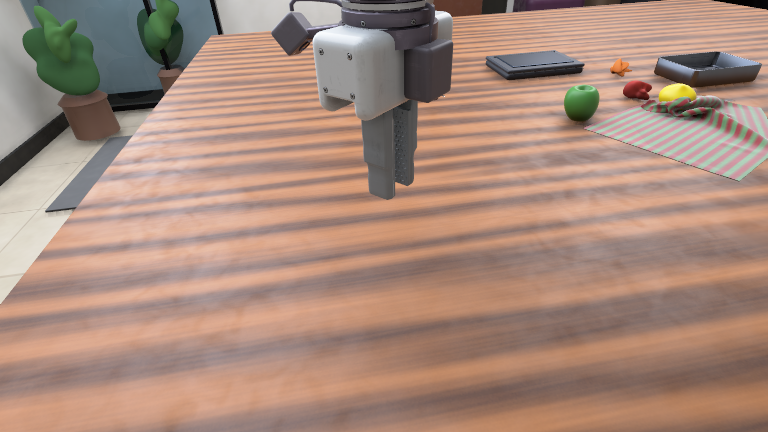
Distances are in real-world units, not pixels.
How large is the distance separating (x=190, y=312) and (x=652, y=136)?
686 millimetres

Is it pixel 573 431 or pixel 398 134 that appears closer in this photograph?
pixel 573 431

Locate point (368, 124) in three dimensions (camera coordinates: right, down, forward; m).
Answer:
(-0.012, -0.070, 0.313)

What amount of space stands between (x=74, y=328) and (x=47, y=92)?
10.349 feet

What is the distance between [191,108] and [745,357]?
902 millimetres

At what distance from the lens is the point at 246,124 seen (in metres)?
0.74

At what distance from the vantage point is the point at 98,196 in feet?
1.82

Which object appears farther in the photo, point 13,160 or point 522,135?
point 13,160

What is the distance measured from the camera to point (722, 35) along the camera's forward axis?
1.14 metres

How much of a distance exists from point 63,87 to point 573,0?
3122 millimetres

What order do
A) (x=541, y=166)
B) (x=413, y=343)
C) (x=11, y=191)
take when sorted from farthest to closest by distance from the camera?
(x=11, y=191) > (x=541, y=166) > (x=413, y=343)

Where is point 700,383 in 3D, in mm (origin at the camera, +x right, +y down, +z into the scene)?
(233, 124, 302)

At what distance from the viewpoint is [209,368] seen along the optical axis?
0.33 metres

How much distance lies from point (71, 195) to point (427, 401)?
236.5cm

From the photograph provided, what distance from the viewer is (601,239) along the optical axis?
1.446 ft

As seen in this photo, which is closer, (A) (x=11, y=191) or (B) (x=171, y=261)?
(B) (x=171, y=261)

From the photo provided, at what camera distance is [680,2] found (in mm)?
1588

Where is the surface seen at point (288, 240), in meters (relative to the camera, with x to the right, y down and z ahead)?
(-0.108, 0.028, 0.461)

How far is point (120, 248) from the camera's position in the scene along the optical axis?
461mm

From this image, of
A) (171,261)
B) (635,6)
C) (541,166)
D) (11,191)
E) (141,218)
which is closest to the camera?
(171,261)

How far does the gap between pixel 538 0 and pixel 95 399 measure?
292.5 centimetres

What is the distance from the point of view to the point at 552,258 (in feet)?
1.38

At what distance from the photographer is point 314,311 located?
0.37 metres
